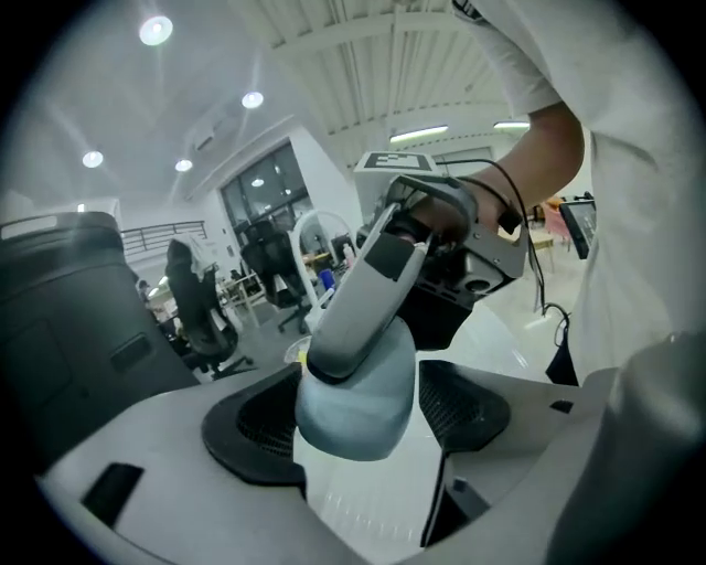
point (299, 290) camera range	1575 mm
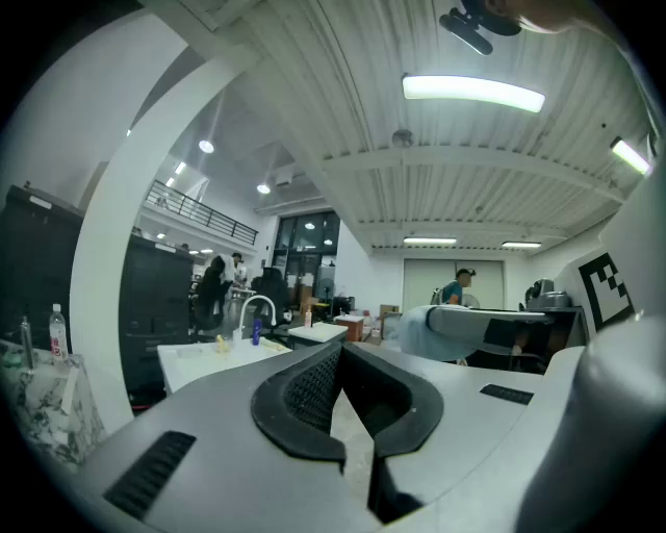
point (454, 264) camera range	4386 mm
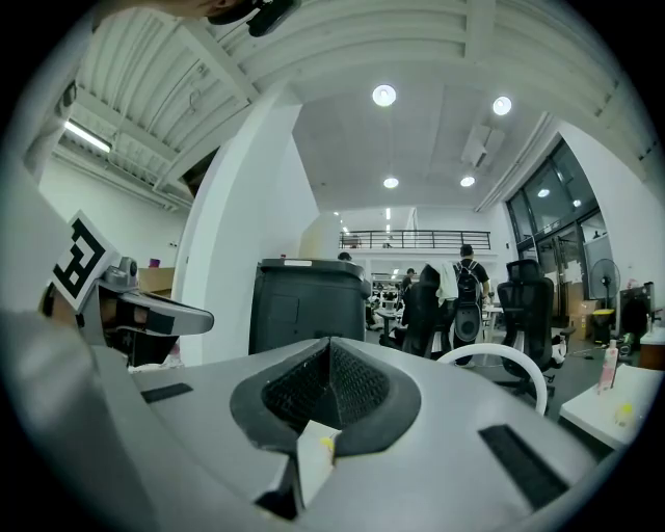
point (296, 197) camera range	2727 mm
